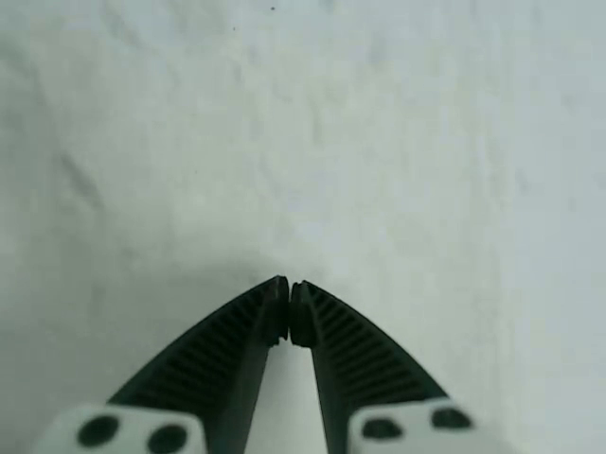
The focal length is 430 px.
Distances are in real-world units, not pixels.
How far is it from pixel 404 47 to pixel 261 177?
0.076 metres

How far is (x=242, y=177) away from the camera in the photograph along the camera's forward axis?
156 millimetres

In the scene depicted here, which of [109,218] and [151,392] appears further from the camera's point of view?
[109,218]

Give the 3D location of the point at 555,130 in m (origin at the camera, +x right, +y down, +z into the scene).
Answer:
(0.096, -0.038, 0.170)

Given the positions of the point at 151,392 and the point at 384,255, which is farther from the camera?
the point at 384,255

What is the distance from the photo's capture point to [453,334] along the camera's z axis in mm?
158

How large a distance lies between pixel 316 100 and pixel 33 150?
102mm

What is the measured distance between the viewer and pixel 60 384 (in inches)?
5.69

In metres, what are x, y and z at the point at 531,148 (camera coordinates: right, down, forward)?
(0.086, -0.031, 0.168)

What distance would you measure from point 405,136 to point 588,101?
7.8 cm

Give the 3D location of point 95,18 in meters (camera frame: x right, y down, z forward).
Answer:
(-0.081, -0.077, 0.158)

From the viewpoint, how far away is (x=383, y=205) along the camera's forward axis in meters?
0.161

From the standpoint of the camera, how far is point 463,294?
16.0 centimetres

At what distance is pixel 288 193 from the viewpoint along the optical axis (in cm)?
15.7

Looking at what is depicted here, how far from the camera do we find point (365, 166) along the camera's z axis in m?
0.162

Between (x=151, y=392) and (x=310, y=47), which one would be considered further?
(x=310, y=47)

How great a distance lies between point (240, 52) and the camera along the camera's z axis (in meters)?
0.162

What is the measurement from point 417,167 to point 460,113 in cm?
2.8

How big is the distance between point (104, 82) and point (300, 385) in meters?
0.130

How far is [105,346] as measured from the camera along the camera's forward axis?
0.147 meters

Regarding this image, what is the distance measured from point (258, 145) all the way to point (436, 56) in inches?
3.07
